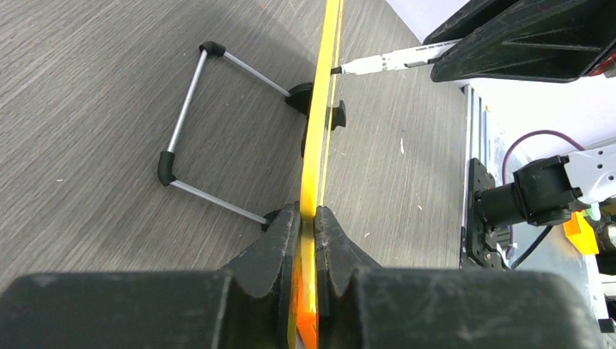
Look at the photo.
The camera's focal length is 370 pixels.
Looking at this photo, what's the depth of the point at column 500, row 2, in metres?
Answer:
Estimated at 0.180 metres.
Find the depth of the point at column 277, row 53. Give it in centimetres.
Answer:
41.6 centimetres from the camera.
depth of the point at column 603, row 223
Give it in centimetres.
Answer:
Somewhere near 286.9 centimetres.
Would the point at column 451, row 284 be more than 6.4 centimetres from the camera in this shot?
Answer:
Nope.
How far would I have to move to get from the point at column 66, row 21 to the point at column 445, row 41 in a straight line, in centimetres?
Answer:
I get 26.8 centimetres.
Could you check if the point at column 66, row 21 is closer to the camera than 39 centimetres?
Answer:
Yep.
